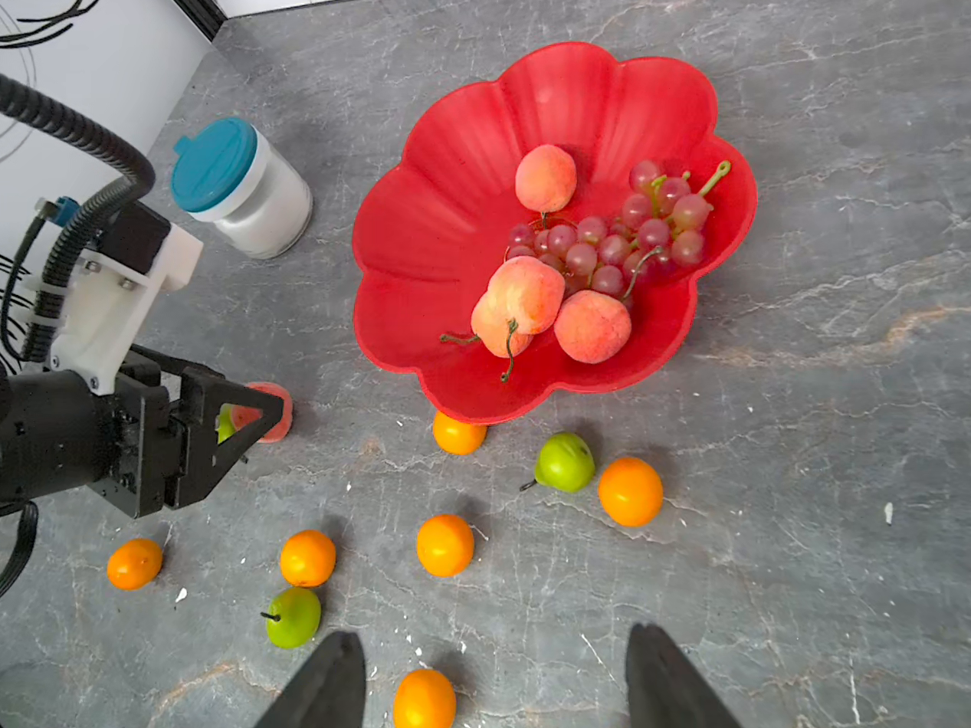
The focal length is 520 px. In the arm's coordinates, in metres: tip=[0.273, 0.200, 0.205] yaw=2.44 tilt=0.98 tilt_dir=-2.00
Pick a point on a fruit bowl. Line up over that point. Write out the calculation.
Fruit bowl: at (449, 221)
Where the gripper would land: (631, 637)
Error right in the image ≈ -0.099 m
Error up in the image ≈ 0.263 m
Image right, in the arm's axes = (cos(yaw), sin(yaw)) = (cos(2.44), sin(2.44)) = (-0.764, 0.645)
Image up, in the arm's axes = (-sin(yaw), cos(yaw)) = (-0.645, -0.764)
Move = error right * image right + error up * image up = -0.099 * (-0.764, 0.645) + 0.263 * (-0.645, -0.764) = (-0.094, -0.265) m
Target = tip + move = (0.273, 0.200) + (-0.094, -0.265) = (0.179, -0.065) m
Distance to move = sqrt((-0.094)^2 + (-0.265)^2) = 0.281 m
Lined up already (within 0.02 m)? 0.281 >= 0.02, so no
